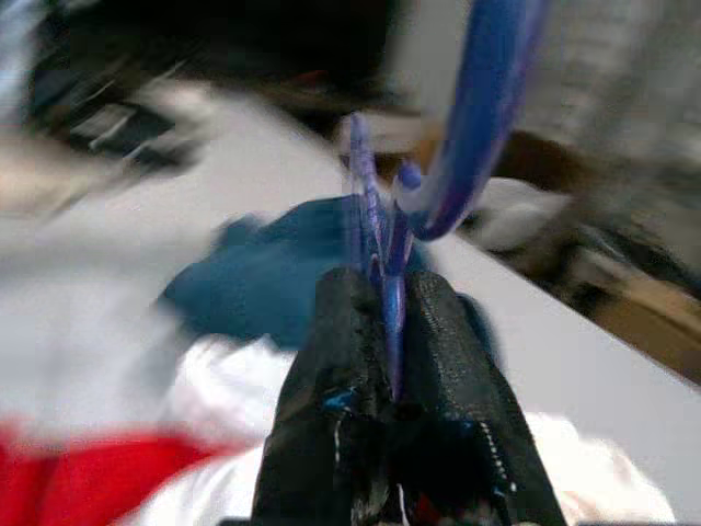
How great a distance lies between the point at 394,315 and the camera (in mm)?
75

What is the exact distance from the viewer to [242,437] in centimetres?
27.1

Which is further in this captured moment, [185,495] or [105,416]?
[105,416]

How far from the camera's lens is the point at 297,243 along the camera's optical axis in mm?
419

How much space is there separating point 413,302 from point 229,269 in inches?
12.72

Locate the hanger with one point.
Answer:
(386, 235)

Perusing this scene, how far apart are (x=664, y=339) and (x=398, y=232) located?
4.168ft

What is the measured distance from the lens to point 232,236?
1.714 ft

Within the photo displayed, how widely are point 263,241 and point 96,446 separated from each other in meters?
0.210

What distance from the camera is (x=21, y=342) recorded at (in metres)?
0.341

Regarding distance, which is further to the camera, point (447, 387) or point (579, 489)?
point (579, 489)

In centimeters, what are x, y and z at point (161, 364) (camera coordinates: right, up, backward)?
(-15.0, -8.5, -36.0)

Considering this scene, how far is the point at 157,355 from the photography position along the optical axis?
1.202 ft

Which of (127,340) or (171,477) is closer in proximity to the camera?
(171,477)

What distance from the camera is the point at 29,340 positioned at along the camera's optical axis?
1.129 ft

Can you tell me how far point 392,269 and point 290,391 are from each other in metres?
0.027

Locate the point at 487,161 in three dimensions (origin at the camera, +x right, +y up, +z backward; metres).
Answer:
(0.020, 0.014, -0.063)

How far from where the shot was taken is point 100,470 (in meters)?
0.268
